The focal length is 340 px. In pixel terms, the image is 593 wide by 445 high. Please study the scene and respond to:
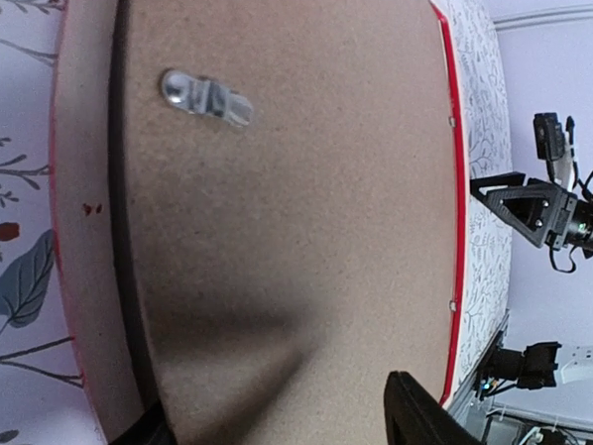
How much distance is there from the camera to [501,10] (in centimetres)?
60.2

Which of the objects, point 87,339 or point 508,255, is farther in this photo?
point 508,255

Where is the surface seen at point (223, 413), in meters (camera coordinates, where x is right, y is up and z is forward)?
(-0.024, -0.062, 0.097)

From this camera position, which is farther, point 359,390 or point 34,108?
point 359,390

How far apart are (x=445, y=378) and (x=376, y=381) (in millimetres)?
188

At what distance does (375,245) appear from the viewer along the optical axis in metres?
0.181

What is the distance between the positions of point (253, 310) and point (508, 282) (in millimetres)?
766

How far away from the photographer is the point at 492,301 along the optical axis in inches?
21.10

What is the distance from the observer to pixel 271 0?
121 millimetres

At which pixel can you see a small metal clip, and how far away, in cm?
(206,96), 10.1 cm

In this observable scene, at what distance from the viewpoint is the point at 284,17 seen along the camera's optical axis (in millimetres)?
126

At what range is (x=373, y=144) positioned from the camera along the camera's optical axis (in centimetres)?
17.9

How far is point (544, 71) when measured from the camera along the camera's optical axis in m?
0.609

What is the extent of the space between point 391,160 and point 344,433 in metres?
0.160

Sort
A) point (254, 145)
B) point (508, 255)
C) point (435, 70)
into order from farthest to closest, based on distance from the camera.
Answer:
point (508, 255) → point (435, 70) → point (254, 145)

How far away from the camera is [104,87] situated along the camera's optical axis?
9.3 centimetres

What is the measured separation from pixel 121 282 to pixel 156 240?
2.7cm

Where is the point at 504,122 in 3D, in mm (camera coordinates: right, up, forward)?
(429, 205, 587)
